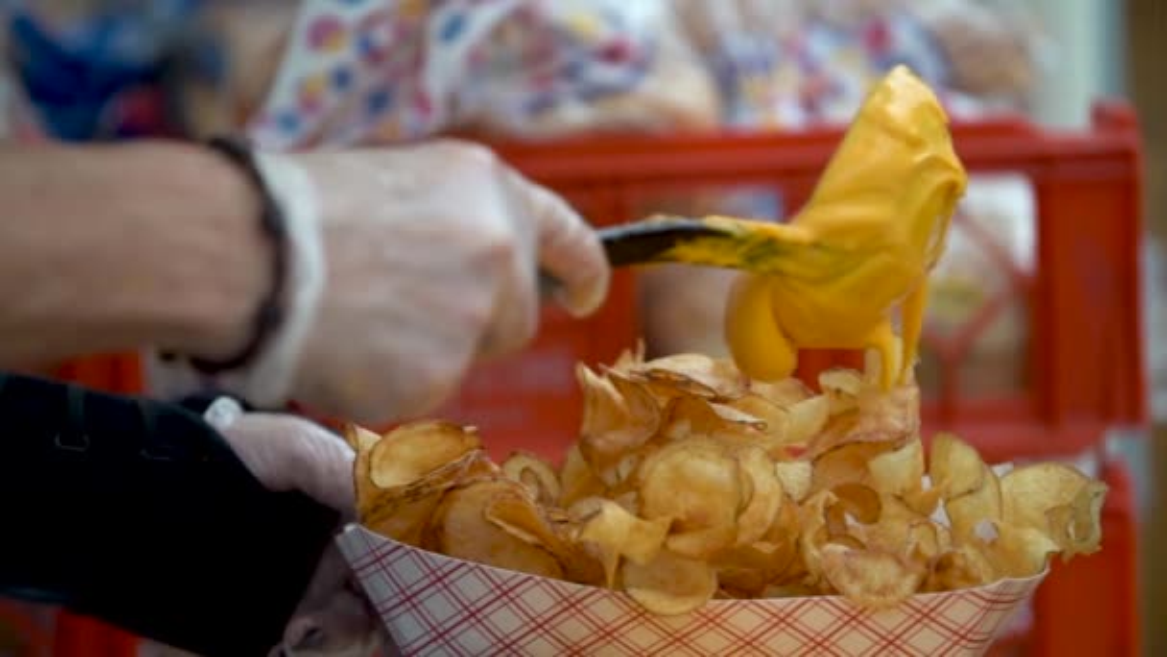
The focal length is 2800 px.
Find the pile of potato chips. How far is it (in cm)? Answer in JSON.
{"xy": [728, 490], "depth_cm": 76.8}
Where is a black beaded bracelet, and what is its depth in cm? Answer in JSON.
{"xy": [277, 260], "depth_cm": 84.3}
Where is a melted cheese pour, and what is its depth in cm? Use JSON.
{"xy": [858, 244], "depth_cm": 85.4}
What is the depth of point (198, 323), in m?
0.83
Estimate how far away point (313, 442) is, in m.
0.87
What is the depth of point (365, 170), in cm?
89.8
